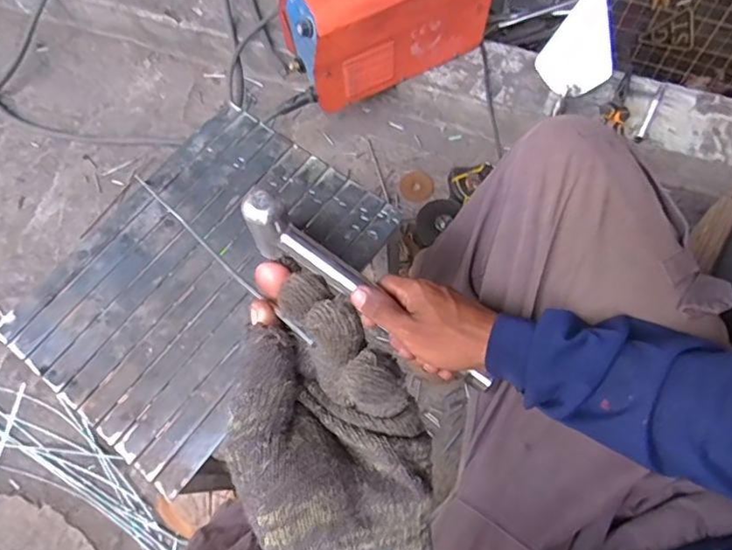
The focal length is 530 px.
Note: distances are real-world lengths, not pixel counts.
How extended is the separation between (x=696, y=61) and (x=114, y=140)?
1.12 meters

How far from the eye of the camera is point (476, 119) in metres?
1.00

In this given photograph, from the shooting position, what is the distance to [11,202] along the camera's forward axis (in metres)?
1.02

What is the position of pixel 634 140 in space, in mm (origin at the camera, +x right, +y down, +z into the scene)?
(458, -230, 915)

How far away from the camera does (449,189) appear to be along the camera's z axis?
3.258ft

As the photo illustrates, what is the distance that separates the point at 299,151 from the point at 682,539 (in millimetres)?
482

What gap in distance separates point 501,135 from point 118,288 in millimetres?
726

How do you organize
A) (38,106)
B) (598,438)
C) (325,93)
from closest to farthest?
(598,438) < (325,93) < (38,106)

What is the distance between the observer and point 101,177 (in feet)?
3.37

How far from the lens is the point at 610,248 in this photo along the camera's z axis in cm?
43.2

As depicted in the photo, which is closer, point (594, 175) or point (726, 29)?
point (594, 175)

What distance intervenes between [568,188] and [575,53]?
2.006 ft

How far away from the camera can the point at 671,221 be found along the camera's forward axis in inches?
18.11

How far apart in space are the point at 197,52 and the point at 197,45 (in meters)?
0.02

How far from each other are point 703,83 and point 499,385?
2.901 ft

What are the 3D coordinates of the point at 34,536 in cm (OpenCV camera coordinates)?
(-51.2, 40.4, 81.6)

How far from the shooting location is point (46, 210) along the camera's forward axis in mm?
1010

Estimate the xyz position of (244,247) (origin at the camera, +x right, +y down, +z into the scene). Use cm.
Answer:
(-12.6, -2.9, 54.7)

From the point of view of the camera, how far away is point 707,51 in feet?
3.17

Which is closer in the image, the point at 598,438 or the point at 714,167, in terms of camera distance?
the point at 598,438

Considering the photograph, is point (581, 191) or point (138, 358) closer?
point (581, 191)

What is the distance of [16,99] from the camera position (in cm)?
110.7

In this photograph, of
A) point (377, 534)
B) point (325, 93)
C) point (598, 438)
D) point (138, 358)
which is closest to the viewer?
point (377, 534)
